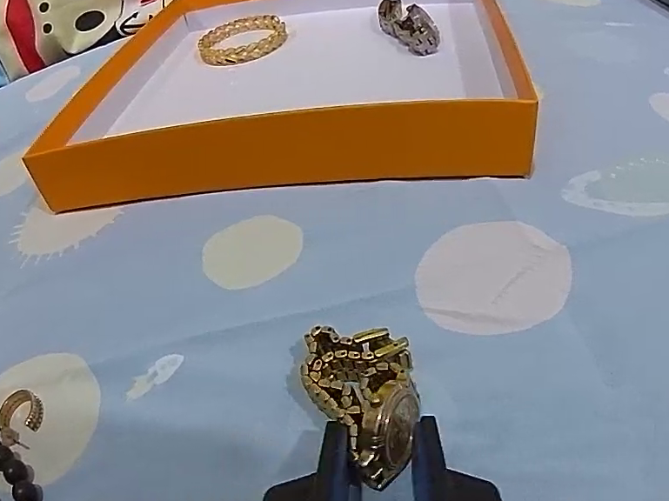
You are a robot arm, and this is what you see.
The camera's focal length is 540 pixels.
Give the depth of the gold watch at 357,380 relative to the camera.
approx. 0.133m
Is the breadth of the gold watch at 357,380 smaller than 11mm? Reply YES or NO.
NO
